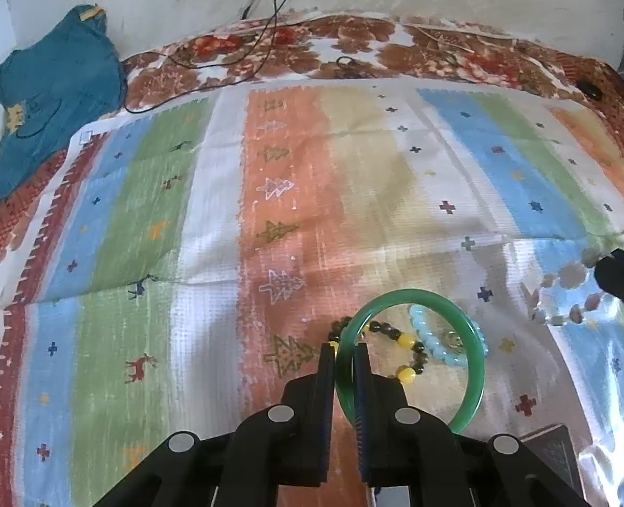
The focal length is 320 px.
Camera-to-spot at pixel column 369, row 244 range, in centimetres? Roughly is fine. Reply in plain English.
=> Estimated at 31cm.
How far does the spot at pixel column 584, row 360 lie from the point of view of this shot, in centimetres? Roughly is fine. Reply in plain English.
=> Approximately 21cm.
If I drew a straight line from the spot at pixel column 592, row 115 to the spot at pixel column 369, row 244, how long would it be, in centimetres? Roughly is fine. Reply in plain English.
=> My estimate is 78cm.
